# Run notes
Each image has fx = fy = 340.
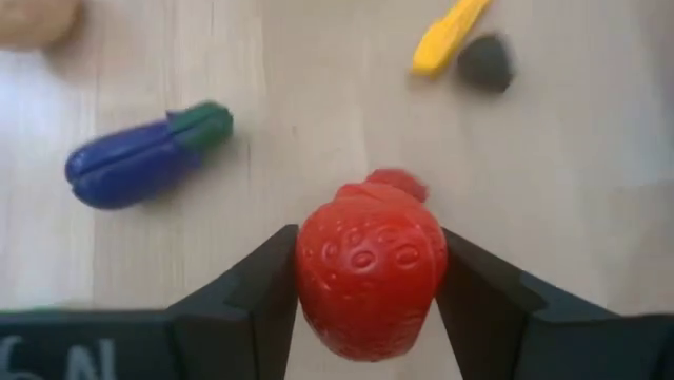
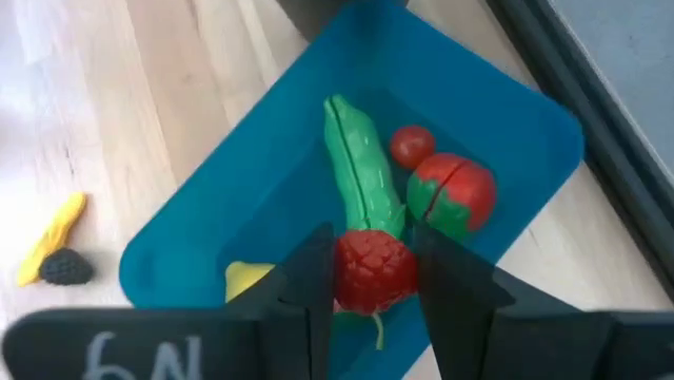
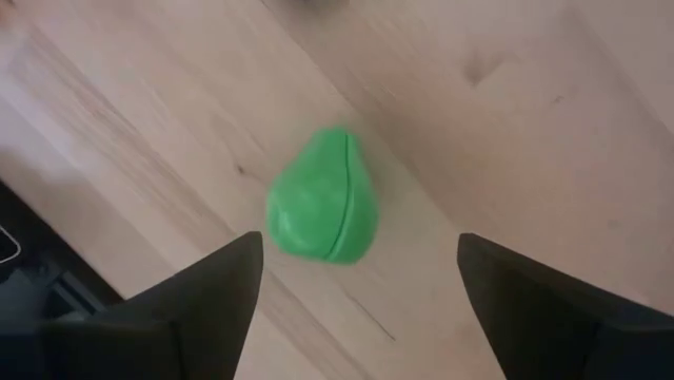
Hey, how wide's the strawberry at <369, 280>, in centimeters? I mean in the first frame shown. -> 3.8
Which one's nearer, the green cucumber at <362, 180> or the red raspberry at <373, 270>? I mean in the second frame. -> red raspberry
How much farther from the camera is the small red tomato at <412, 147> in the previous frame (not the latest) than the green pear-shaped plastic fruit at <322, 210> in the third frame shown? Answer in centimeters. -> 6.1
